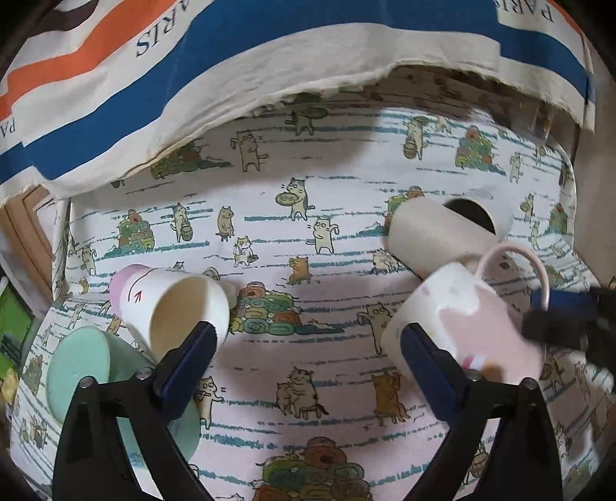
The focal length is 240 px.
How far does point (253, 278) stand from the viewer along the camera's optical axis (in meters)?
0.25

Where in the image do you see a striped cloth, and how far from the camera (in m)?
[270,69], 0.119 m

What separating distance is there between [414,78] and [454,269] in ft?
1.26

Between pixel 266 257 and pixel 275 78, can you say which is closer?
pixel 275 78

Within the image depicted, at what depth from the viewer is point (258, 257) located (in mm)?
272

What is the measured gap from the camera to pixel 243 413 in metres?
0.14

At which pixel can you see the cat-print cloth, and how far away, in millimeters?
(308,270), 252 millimeters

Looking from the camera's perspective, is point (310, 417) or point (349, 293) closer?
point (310, 417)

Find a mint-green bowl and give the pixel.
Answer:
[85,370]

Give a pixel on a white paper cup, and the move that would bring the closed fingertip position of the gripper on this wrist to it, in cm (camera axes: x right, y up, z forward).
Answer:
(177,305), offset (-11.3, -0.7, 5.3)

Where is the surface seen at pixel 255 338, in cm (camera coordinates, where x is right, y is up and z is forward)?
(-4.4, -6.9, 19.1)

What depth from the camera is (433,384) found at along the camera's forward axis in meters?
0.07

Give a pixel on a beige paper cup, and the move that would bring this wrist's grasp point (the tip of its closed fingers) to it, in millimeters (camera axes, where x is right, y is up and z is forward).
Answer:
(431, 239), offset (111, 51, 60)

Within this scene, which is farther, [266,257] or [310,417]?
[266,257]

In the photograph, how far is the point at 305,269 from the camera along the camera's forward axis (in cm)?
25.3

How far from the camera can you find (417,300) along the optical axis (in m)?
0.12

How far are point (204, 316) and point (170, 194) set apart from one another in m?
0.17

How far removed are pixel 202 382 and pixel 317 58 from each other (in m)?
0.25

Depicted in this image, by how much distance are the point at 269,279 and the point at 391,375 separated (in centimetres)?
15.1

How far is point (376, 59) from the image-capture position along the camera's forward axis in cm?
12.4

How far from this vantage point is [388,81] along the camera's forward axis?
0.31 m

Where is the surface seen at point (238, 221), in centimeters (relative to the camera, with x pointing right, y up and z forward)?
(-8.6, 4.6, 28.6)

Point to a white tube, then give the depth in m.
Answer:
[484, 220], 0.192 m
